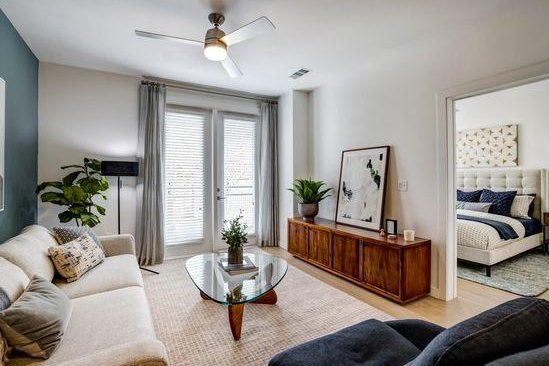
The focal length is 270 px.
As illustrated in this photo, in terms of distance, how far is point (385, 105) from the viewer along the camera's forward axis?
3432 mm

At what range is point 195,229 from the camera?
15.1ft

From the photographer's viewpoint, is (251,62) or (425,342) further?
(251,62)

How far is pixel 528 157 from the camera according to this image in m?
4.75

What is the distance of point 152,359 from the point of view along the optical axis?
115cm

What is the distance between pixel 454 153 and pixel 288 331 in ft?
7.86

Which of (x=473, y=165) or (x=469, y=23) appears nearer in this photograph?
(x=469, y=23)

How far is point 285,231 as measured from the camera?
4990mm

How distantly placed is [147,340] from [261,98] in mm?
4417

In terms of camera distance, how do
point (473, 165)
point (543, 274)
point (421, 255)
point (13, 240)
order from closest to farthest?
point (13, 240), point (421, 255), point (543, 274), point (473, 165)

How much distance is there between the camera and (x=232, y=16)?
255cm

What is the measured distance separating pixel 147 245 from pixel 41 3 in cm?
299

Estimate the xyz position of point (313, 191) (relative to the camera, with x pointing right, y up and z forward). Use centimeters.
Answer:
(62, -13, 424)

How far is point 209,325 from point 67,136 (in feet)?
10.5

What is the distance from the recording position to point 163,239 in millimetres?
4210

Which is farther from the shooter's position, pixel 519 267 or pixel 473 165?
pixel 473 165

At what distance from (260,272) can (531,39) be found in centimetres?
308

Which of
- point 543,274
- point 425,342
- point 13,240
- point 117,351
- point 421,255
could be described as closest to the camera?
point 117,351

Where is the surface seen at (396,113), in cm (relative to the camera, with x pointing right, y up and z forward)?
(151, 86, 330)

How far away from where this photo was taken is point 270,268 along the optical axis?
2717 millimetres

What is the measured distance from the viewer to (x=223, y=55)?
2472 millimetres

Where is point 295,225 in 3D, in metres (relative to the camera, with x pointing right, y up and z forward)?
(0.35, -0.68, 4.40)

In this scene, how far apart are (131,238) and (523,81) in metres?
4.17
